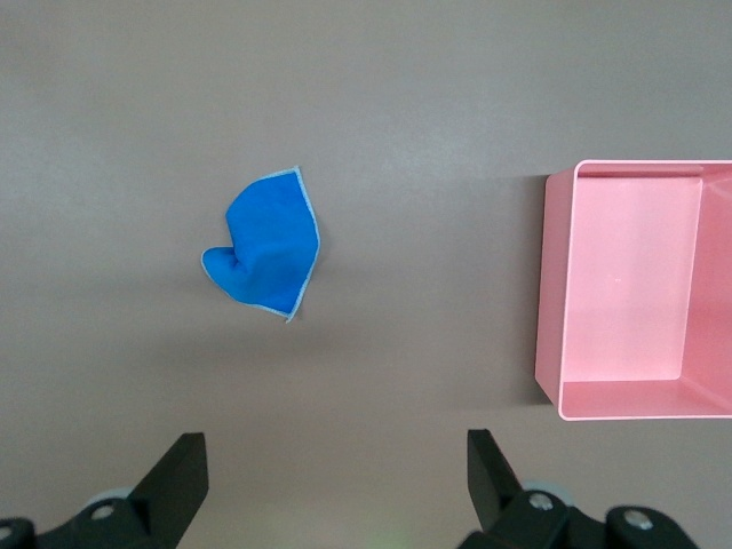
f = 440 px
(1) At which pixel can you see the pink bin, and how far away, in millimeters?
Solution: (629,292), 637 millimetres
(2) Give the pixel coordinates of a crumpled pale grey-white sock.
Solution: Can't see any crumpled pale grey-white sock.
